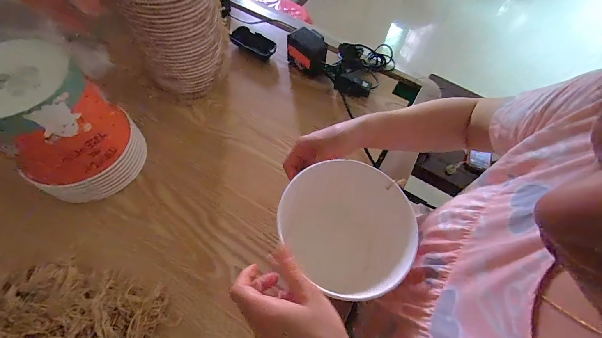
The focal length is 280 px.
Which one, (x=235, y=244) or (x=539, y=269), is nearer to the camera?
(x=539, y=269)

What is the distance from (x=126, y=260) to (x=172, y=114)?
27.7 cm

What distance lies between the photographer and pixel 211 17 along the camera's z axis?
0.502 meters

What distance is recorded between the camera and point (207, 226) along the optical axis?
1.482ft

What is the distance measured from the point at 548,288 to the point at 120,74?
0.711 m

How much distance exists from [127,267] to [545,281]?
1.586 feet

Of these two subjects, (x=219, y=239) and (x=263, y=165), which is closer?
(x=219, y=239)

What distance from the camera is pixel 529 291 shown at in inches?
8.65

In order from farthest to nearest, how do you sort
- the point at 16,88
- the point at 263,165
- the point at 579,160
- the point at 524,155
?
the point at 263,165 → the point at 16,88 → the point at 524,155 → the point at 579,160

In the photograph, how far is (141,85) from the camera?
0.583 m

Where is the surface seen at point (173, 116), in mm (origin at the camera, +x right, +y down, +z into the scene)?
(-248, -102, 551)

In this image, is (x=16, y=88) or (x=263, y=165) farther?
(x=263, y=165)

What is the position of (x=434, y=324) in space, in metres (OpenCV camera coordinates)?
(0.133, 0.156, 0.283)

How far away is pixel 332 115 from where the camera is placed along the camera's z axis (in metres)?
0.571

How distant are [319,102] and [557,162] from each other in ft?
1.335

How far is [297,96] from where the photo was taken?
0.599 m

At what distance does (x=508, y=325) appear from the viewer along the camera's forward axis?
0.731ft

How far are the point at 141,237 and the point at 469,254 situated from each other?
0.448 metres

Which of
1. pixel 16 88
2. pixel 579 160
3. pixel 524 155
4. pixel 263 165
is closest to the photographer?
pixel 579 160

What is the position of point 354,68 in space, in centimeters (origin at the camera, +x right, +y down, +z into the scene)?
(11.4, -21.5, 60.6)

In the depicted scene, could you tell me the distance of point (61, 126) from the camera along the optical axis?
13.64 inches

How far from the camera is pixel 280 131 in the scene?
1.839ft

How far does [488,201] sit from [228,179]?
1.249ft
